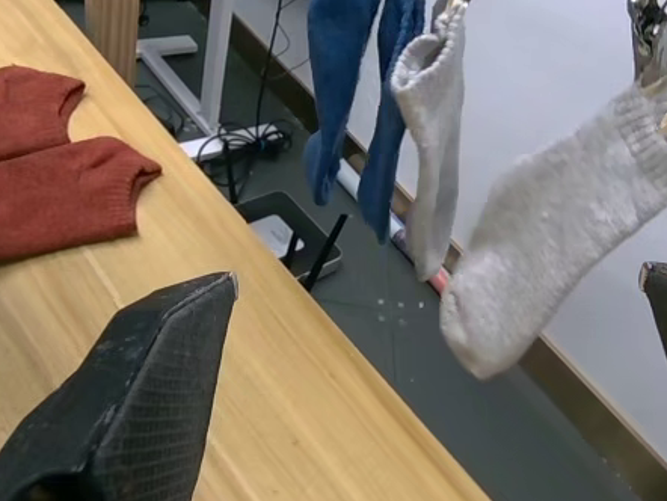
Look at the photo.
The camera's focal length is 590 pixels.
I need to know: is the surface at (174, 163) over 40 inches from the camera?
No
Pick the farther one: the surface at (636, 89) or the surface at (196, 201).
surface at (196, 201)
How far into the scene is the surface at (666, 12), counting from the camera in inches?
8.5
